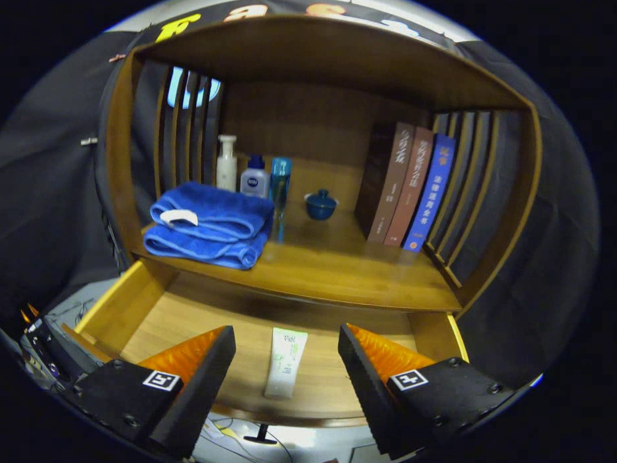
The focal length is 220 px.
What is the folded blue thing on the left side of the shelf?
A blue towel
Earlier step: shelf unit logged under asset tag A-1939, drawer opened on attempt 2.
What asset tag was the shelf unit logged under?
A-1939
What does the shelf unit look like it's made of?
It appears to be made of wood.
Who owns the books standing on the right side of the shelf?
I can't tell from the photo who owns them.
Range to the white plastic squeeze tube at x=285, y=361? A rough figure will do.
26 cm
